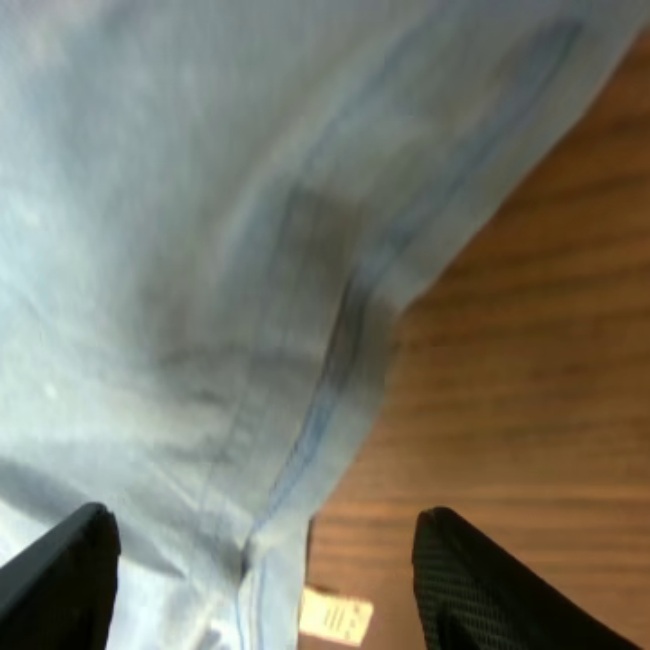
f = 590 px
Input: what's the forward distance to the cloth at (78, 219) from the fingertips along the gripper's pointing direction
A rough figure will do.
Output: 0.07 m
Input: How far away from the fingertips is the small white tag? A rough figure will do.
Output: 0.13 m
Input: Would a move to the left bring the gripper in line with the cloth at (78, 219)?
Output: yep
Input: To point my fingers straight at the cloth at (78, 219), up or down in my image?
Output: up
